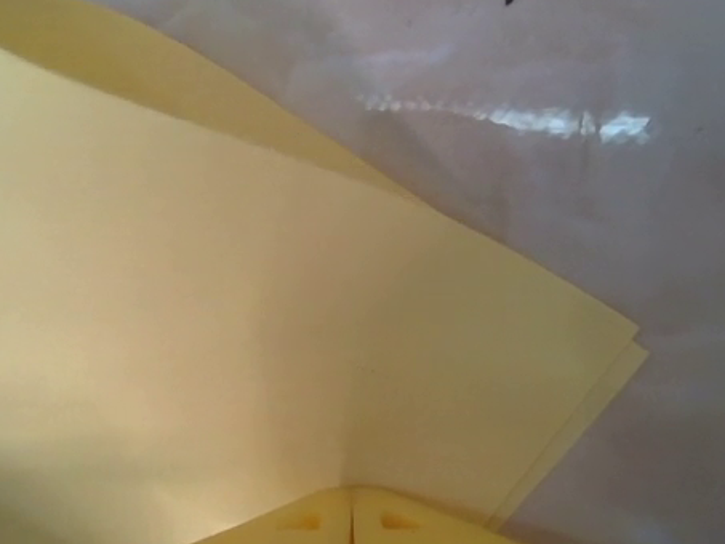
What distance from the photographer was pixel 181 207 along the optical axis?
7.8cm

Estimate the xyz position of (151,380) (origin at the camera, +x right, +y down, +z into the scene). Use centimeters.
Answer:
(-3.0, 1.6, 9.0)

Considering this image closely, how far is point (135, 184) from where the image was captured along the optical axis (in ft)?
0.259

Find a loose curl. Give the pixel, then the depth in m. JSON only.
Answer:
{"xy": [210, 324], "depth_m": 0.083}

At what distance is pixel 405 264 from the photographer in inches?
2.84

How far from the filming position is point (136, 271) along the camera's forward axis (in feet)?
0.275

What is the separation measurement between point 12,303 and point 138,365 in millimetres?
22

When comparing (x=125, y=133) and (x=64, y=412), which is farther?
(x=64, y=412)

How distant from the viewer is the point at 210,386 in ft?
0.285

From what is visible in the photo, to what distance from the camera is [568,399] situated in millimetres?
71

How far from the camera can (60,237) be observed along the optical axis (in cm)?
8.6

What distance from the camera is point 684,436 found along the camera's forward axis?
66mm

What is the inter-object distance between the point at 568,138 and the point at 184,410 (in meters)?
0.063

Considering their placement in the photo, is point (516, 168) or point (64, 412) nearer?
point (516, 168)

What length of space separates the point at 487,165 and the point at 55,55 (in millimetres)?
55

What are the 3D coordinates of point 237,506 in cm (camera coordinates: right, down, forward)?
(-1.9, 3.5, 9.3)
